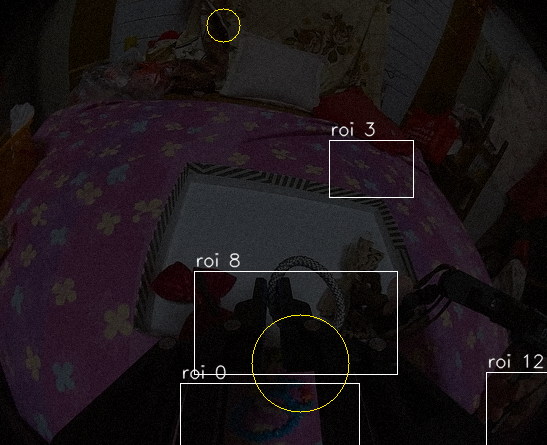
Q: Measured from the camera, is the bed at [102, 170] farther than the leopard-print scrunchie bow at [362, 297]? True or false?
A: true
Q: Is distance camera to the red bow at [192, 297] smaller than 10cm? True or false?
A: false
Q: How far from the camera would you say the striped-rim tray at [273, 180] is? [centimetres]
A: Around 29.7cm.
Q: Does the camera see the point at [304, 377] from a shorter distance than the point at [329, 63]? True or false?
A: true
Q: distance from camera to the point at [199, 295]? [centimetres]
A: 17.0cm.
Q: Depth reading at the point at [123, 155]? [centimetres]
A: It's about 29.7cm away.
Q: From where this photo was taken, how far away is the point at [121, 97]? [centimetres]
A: Estimated at 47.8cm.
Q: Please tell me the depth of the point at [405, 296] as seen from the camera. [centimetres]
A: That's 11.3cm.
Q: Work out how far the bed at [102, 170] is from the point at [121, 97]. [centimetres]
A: That's roughly 48.8cm.
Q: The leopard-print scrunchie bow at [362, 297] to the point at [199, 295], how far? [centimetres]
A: approx 16.5cm
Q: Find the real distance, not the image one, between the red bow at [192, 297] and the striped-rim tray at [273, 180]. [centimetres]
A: Just about 19.7cm.
